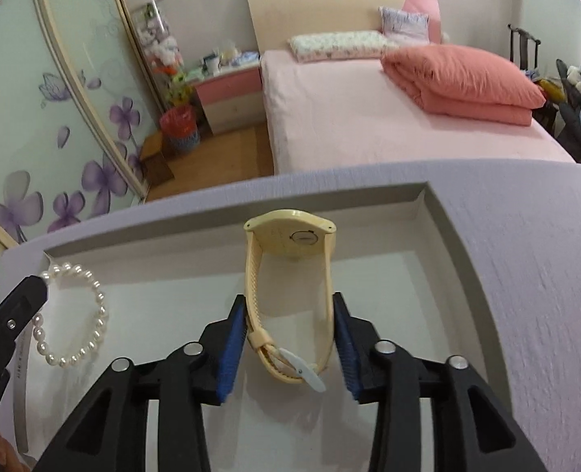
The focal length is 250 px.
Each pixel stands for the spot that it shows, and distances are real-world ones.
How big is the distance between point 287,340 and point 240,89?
5.558ft

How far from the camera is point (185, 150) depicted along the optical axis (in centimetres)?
158.4

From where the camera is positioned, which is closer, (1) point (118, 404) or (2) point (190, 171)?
(1) point (118, 404)

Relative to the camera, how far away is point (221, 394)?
0.060 meters

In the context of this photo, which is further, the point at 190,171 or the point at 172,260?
the point at 190,171

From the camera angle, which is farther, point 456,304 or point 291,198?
point 291,198

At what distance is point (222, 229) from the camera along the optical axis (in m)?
0.154

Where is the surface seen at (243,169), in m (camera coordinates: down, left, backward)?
(-0.383, 0.273, -1.400)

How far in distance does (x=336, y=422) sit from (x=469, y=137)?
969 mm

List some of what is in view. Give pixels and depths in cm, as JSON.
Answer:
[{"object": "cream rubber-strapped wristwatch", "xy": [290, 282], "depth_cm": 13.9}]

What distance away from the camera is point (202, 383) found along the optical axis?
0.061m

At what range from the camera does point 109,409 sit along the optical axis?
0.128 ft

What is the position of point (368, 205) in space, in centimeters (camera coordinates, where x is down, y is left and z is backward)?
(-1.8, -4.6, -14.4)

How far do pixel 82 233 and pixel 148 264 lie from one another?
0.072 meters

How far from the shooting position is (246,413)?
0.101 meters

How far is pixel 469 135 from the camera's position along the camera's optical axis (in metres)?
0.692

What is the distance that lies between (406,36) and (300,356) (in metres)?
2.035

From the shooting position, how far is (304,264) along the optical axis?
139mm
